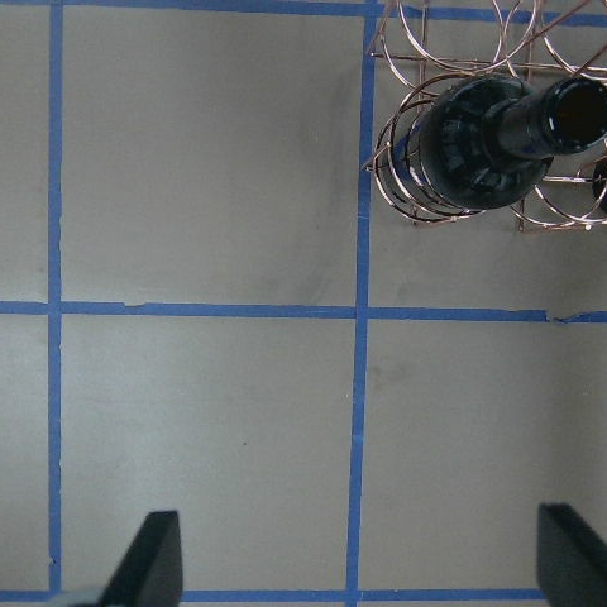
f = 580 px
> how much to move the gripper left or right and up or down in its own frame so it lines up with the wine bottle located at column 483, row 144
Right: 71 millimetres; up: 124 millimetres.
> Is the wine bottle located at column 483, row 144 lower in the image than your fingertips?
No.
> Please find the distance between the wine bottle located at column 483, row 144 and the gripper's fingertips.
196 millimetres.
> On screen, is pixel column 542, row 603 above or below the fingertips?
Below.
